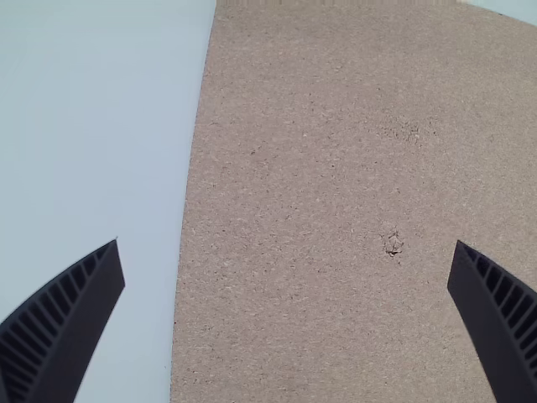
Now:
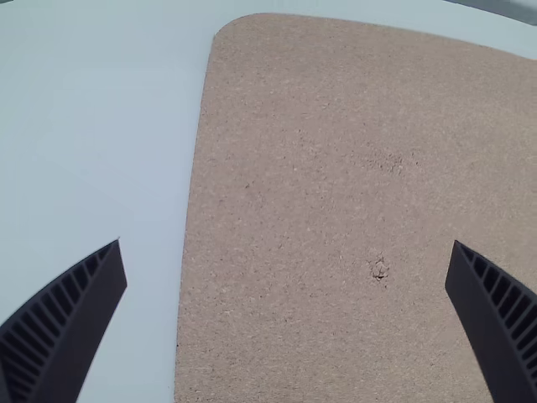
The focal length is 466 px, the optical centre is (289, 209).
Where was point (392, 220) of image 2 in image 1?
[407, 192]
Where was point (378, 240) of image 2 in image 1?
[392, 213]
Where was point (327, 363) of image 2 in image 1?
[335, 345]
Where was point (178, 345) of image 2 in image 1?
[176, 323]
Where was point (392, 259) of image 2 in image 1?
[406, 233]
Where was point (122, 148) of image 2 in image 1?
[121, 111]
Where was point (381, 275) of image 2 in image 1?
[394, 251]
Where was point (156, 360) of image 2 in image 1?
[153, 338]
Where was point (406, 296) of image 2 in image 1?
[420, 274]
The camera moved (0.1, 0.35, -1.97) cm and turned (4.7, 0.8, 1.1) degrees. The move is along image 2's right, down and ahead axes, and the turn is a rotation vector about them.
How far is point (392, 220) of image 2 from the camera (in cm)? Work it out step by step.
In image 1: (407, 192)
Lens distortion: small
Corrected for the turn = (407, 192) rotated by (-4.7, -0.8, -1.1) degrees = (400, 228)
Shift in x = 400 - 392 = 8 px, too small to triangulate
Depth by eye ≈ 28.9 cm
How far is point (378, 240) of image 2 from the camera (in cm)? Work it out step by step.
In image 1: (392, 213)
Lens distortion: small
Corrected for the turn = (392, 213) rotated by (-4.7, -0.8, -1.1) degrees = (386, 249)
Shift in y = 249 - 240 = 9 px, too small to triangulate
Depth by eye ≈ 28.5 cm
